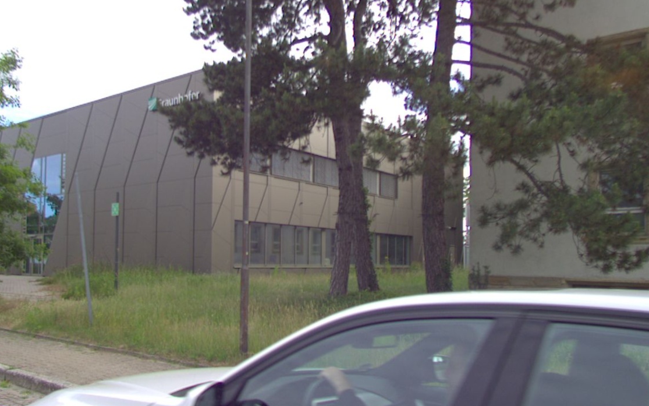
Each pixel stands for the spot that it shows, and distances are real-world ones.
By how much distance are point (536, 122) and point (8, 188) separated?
1255cm

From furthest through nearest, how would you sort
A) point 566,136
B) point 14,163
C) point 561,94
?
point 14,163, point 561,94, point 566,136

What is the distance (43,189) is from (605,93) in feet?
42.9

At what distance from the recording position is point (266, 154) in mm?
12105

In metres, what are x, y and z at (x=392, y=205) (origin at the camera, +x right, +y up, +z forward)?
(4.52, -0.23, 40.48)

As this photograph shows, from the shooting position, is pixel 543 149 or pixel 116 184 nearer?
pixel 543 149

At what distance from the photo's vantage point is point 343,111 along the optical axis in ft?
35.0

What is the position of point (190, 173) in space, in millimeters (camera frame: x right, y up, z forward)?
(-6352, 1374, 27008)

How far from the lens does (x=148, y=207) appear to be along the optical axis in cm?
2846

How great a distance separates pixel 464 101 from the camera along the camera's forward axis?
32.1 ft

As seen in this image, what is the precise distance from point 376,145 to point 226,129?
454 centimetres

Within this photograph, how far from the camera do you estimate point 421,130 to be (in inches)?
382

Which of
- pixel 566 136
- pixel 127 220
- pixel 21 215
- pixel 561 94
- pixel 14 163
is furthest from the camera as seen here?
pixel 127 220

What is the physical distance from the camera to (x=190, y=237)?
26694mm

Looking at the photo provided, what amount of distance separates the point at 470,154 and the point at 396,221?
31312 mm

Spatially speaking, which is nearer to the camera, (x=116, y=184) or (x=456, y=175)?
(x=456, y=175)

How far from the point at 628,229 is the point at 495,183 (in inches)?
337

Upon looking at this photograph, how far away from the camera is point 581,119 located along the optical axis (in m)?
10.4

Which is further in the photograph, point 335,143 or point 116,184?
point 116,184

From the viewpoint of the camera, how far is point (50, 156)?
34393mm

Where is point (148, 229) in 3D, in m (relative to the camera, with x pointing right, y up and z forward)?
(-8.87, -1.28, 28.47)

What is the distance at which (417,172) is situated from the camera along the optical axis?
1121 cm

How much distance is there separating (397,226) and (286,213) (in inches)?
486
